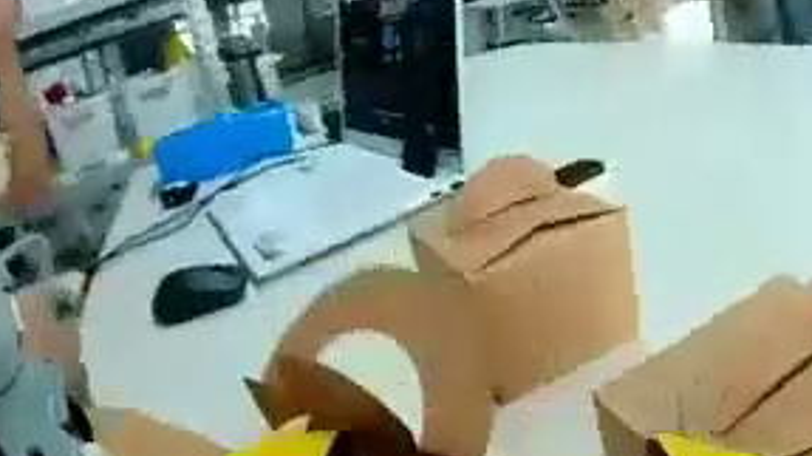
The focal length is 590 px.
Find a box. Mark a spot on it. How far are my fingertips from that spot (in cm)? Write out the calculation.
Where the fingertips would meet: pixel (547, 402), depth ≈ 12.8 cm
Box: pixel (533, 250), depth ≈ 29.1 cm
Ahead = object depth - fingertip depth = 29.1 - 12.8 = 16.3 cm
Right of the fingertips ≈ 0.6 cm
Down from the fingertips ≈ -1.1 cm
Distance = sqrt(ahead^2 + right^2 + down^2) = sqrt(16.3^2 + 0.6^2 + (-1.1)^2) = 16.3 cm
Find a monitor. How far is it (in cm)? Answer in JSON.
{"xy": [403, 4], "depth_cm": 67.7}
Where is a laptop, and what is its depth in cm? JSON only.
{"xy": [295, 213], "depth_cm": 63.4}
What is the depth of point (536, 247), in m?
0.29
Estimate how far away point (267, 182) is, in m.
0.79
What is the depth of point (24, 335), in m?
0.14
